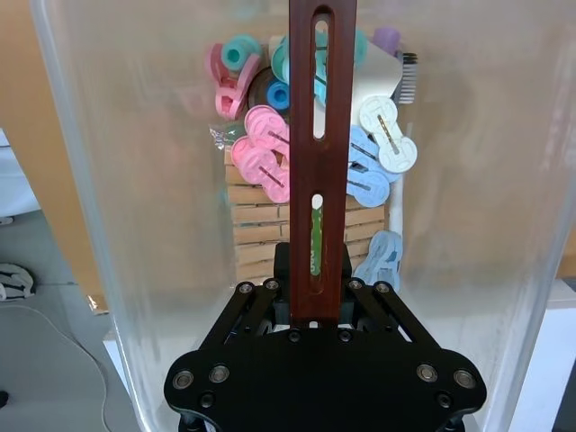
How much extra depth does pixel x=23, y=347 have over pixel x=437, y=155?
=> Just about 81.0 cm.
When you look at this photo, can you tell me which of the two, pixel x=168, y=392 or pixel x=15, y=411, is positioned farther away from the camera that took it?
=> I'd go with pixel x=15, y=411.
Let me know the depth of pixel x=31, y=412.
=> About 125.0 cm from the camera.
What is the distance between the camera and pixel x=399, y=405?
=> 9.9 cm or so.
